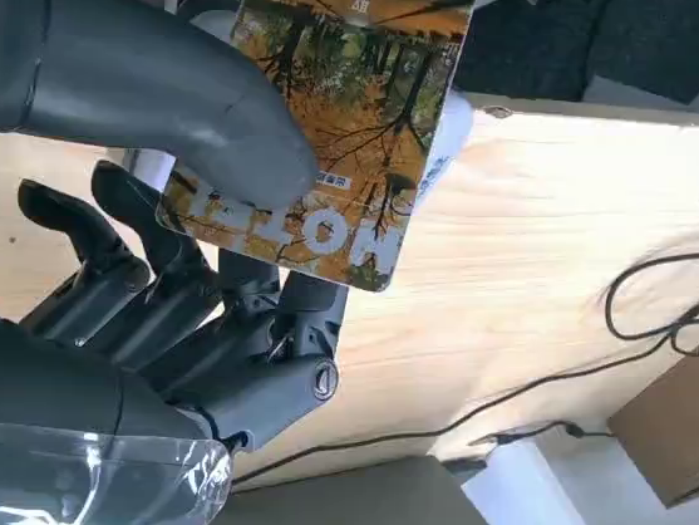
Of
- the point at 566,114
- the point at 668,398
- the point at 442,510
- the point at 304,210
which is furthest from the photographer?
the point at 668,398

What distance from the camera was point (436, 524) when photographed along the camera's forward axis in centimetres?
51.3

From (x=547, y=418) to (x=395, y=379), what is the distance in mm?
304

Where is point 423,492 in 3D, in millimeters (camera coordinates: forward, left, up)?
(545, -71, -228)

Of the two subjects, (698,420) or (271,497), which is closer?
(271,497)

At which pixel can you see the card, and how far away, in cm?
[333,106], 12.6 cm

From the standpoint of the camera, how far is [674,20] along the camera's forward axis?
50.19 inches

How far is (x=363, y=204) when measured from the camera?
0.406ft

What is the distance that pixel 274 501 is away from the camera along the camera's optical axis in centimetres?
49.9

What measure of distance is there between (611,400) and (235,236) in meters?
0.705

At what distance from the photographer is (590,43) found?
123.6 cm

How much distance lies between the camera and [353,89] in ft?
0.414

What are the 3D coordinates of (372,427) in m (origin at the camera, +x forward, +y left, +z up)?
(0.500, -0.019, -0.151)

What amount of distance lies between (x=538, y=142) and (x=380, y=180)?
7.57 inches

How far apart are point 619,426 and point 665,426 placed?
0.070 meters

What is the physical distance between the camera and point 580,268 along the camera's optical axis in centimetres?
40.7

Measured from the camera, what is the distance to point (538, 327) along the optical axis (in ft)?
1.508

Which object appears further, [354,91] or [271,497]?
[271,497]
